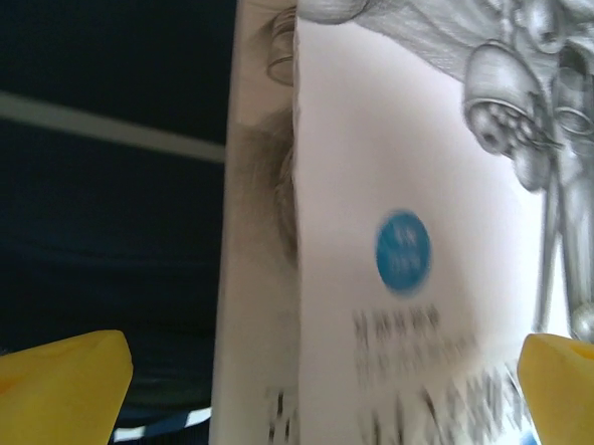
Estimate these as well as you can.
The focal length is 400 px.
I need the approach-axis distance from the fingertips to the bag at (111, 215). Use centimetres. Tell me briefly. 8.3 centimetres forward.
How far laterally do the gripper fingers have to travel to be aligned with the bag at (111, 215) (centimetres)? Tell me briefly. Close to 9.3 centimetres to the left.
